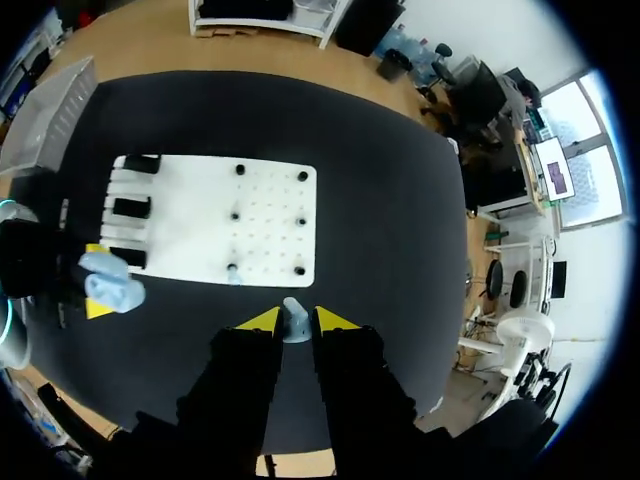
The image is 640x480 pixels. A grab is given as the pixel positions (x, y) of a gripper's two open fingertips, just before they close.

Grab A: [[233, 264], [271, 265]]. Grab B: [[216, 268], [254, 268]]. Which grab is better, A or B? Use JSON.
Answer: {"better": "B", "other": "finger_hits_object"}

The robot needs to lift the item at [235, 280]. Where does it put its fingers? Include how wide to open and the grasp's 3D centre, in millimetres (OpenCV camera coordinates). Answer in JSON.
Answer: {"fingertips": [[219, 273], [251, 272]], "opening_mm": 36, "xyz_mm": [-81, 45, 230]}

